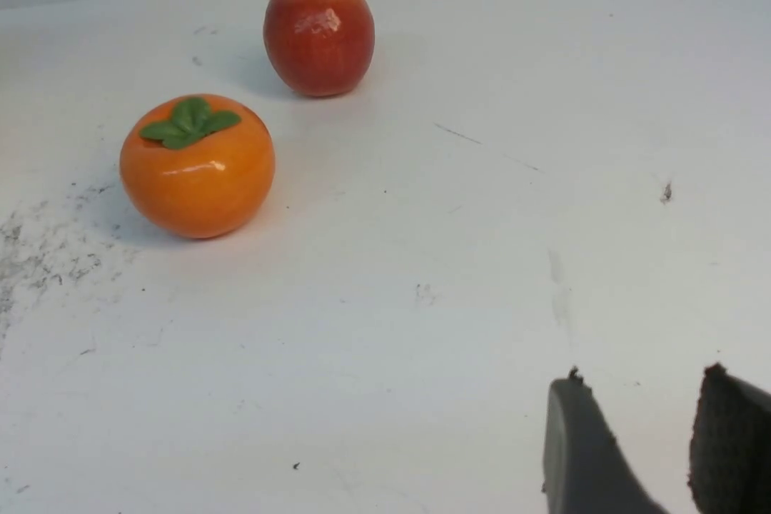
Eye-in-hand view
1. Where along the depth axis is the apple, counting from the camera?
~432 mm.
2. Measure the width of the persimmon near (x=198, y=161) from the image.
~81 mm.
